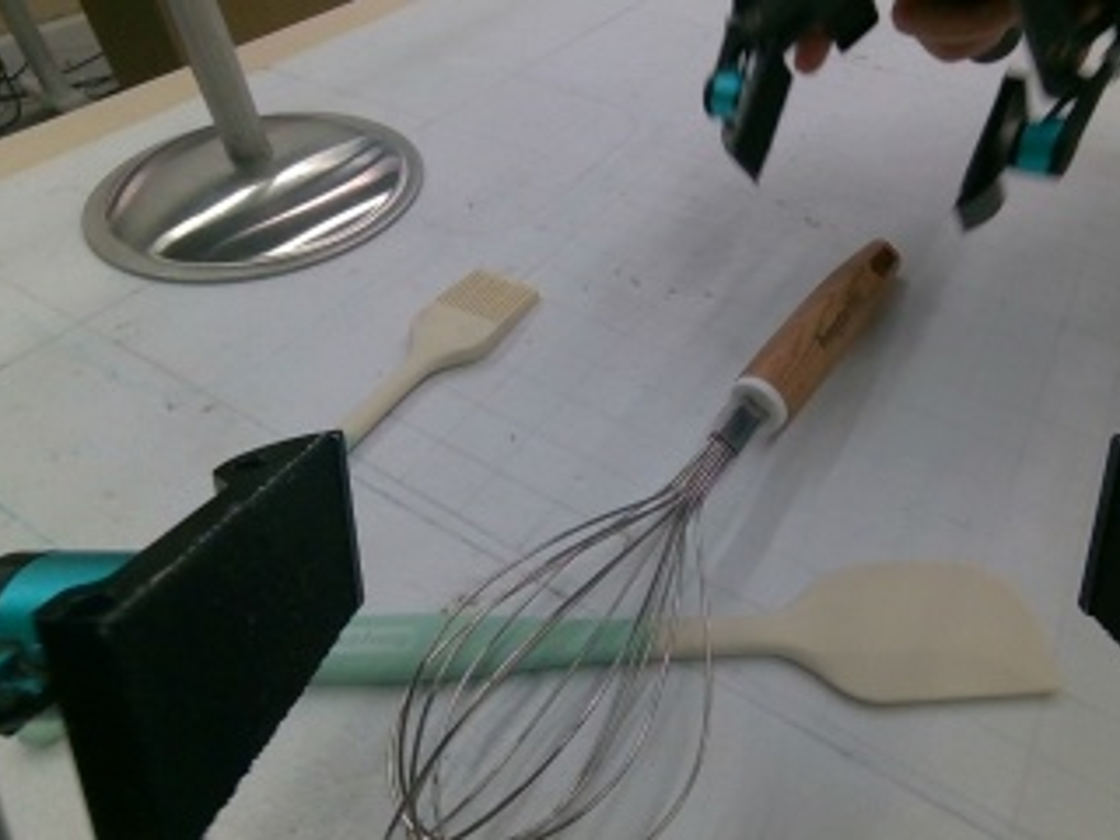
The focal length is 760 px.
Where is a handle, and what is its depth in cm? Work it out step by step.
Pixel: (806, 348)
Opposite edges: (797, 309), (846, 349)
Span in the image = √((846 - 797)² + (349 - 309)²) = 63 px
Actual span ≈ 2.2 cm
Depth = focal length · actual span / span in the image = 760 · 2.2 / 63 = 26.5 cm
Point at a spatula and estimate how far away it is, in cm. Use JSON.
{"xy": [477, 309], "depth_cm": 28.9}
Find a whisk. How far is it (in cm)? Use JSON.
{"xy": [516, 743], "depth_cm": 18.4}
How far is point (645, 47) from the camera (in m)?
0.479
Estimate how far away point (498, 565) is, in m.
0.219
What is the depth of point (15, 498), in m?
0.230
